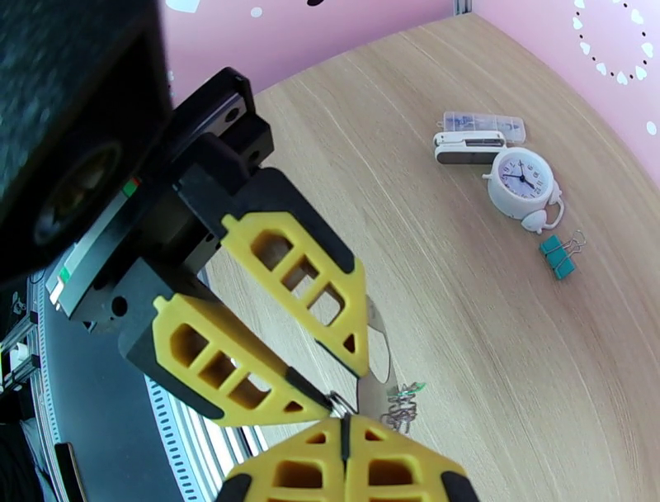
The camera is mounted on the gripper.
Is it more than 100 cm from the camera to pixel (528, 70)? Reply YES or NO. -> NO.
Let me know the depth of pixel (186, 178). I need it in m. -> I'd say 0.092 m.
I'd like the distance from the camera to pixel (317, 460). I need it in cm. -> 6.8 cm.
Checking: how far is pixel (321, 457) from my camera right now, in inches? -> Its depth is about 2.7 in.
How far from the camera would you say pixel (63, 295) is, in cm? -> Its depth is about 8.5 cm.
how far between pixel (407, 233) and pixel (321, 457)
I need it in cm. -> 37.7 cm
